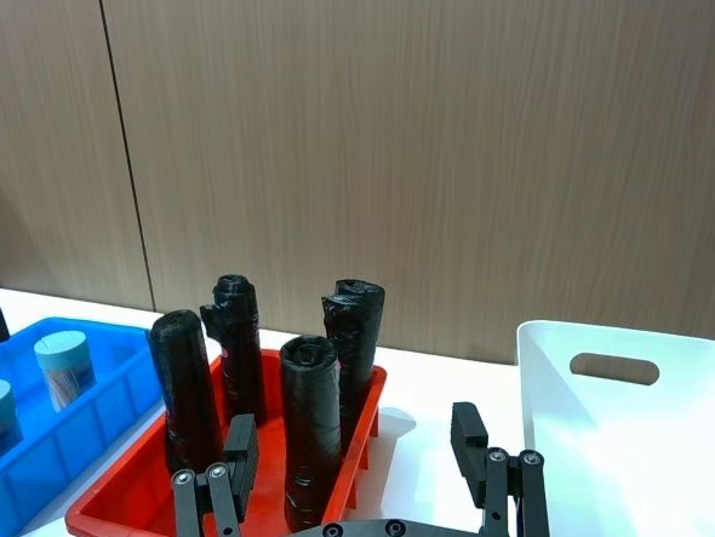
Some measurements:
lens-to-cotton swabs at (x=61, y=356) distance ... 0.479 m
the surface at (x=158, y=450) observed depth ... 0.387 m
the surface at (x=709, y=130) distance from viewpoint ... 0.473 m
